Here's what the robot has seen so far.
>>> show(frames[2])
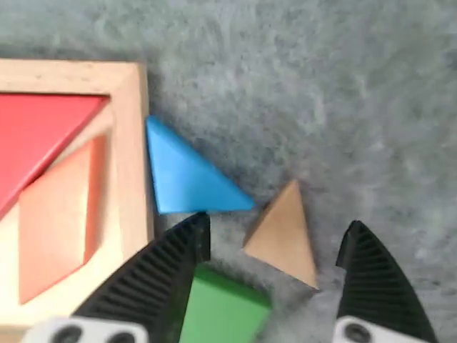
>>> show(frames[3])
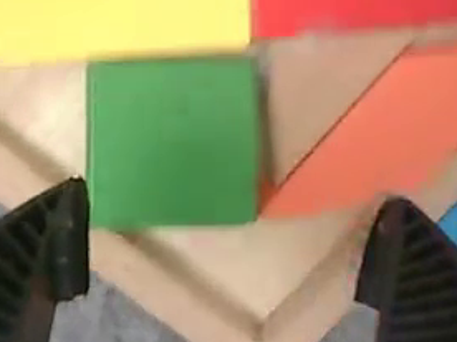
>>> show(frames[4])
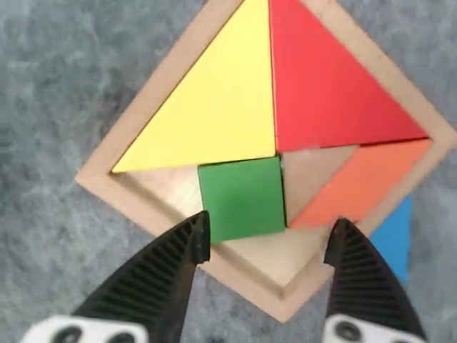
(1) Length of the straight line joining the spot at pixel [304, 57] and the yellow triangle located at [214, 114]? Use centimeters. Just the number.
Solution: 4.4
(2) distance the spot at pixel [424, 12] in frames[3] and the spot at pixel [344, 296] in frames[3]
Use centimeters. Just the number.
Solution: 6.9
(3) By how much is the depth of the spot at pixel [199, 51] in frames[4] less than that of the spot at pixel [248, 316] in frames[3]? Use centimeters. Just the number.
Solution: 5.3
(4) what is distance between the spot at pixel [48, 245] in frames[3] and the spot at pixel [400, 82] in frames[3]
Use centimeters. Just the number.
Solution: 9.6
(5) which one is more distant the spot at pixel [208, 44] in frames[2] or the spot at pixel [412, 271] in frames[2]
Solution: spot at pixel [412, 271] in frames[2]
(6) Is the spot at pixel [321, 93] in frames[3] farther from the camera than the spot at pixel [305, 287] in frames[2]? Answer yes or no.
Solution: Yes
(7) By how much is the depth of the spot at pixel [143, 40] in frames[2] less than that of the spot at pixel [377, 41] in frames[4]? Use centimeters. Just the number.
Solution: 3.0
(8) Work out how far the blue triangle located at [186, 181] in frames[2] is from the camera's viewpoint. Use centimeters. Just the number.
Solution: 11.4
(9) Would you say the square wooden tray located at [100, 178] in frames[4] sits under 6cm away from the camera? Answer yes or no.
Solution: No
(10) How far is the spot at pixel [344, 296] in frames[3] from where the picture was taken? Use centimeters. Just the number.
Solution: 18.5
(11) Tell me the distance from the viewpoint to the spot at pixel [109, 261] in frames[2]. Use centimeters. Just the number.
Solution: 13.1
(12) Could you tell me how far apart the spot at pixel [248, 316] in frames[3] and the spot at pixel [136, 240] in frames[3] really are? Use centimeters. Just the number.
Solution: 3.4
